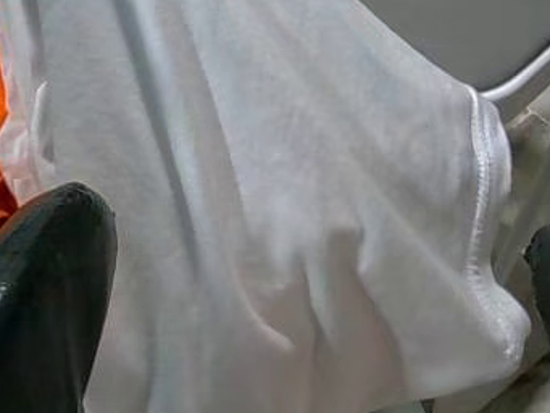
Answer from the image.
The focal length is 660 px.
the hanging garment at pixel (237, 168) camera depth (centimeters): 27
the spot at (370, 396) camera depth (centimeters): 32
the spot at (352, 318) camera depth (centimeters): 29
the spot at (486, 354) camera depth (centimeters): 31
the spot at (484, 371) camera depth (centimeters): 31
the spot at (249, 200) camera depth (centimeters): 27
